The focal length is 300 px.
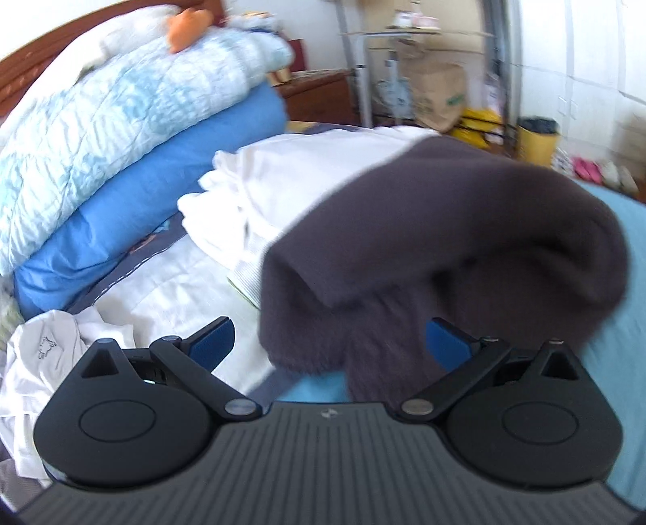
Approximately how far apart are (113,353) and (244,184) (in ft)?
0.997

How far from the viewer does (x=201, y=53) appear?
16.40 inches

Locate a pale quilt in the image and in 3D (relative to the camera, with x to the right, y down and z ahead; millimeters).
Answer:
(120,101), at (-327, -241, 354)

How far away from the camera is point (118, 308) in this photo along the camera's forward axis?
1.181 ft

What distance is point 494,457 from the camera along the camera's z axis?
43 mm

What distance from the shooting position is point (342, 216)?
24.2cm

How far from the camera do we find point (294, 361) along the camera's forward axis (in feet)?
0.818

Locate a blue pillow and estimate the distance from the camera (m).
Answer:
(134, 210), 0.436 m

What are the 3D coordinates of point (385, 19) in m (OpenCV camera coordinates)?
(0.365, -1.472, 1.463)

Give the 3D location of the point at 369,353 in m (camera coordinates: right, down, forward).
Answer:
(0.031, 0.074, 0.217)

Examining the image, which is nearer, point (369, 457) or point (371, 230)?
point (369, 457)

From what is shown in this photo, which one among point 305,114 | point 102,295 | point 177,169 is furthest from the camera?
point 305,114

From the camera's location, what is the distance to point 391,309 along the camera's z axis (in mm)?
231

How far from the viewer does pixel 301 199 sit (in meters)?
0.330

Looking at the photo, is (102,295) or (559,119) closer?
(102,295)

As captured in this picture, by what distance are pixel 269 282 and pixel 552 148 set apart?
1.479 metres

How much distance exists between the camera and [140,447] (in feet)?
0.144

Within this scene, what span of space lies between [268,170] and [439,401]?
352 millimetres

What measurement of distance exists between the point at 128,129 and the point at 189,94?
115 millimetres
